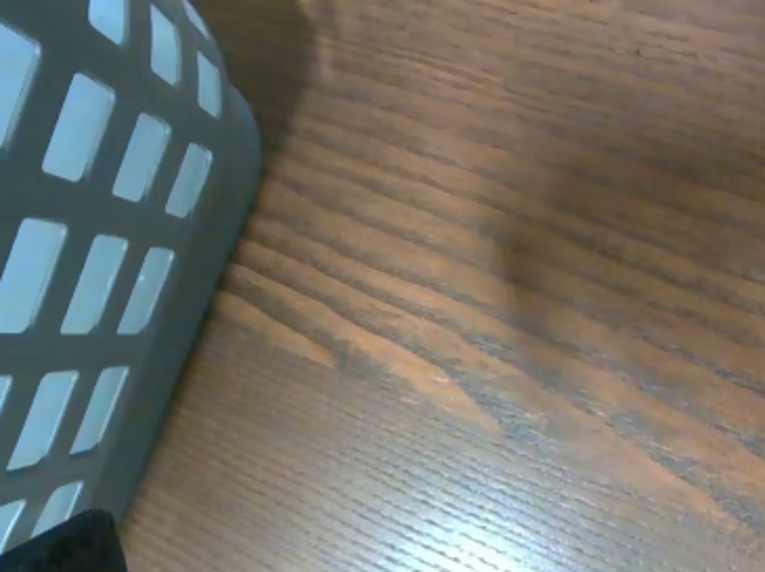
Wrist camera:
Query: how much do i slide the jaws over and up or down so they're lined up on the grey basket near column 15, row 145
(in centimeters) Reply in plain English.
Result: To center the grey basket near column 15, row 145 on the tool axis, the gripper moves 7.7 cm left and 4.5 cm up.
Query: What's the camera's distance to the grey basket near column 15, row 145? (in centimeters) Reply in plain English.
Result: From the look of it, the grey basket near column 15, row 145 is 12.3 cm from the camera.
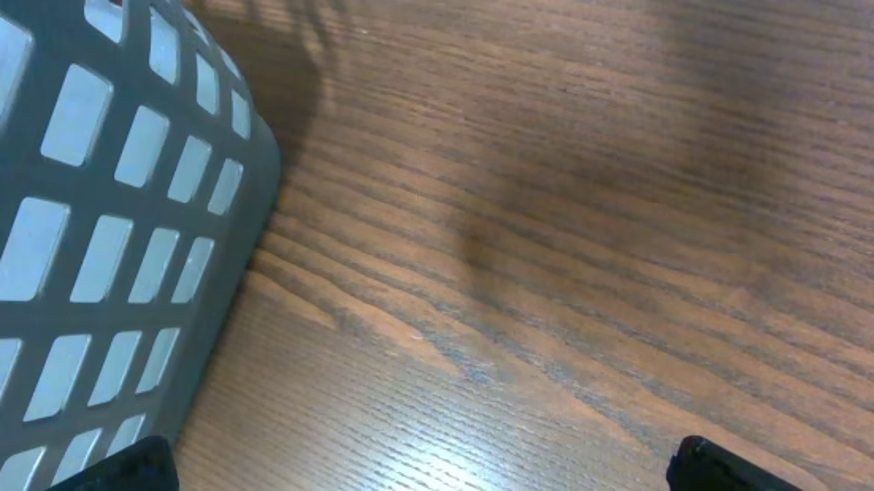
Query: how much do i slide the jaws over and up or down so they're lined up on the grey basket near column 94, row 159
(in centimeters) Reply in plain English.
Result: To center the grey basket near column 94, row 159 on the tool axis, the gripper moves 7.7 cm left and 4.6 cm up.
Query: What's the camera's distance to the grey basket near column 94, row 159? (in centimeters) Reply in plain English.
Result: From the look of it, the grey basket near column 94, row 159 is 12.3 cm from the camera.
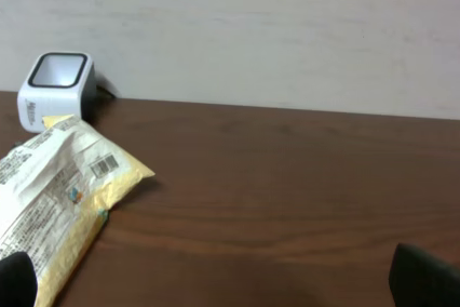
Query: What's the camera's distance to the packet near column 31, row 207? (in centimeters) Reply in plain English.
Result: From the look of it, the packet near column 31, row 207 is 27.3 cm from the camera.
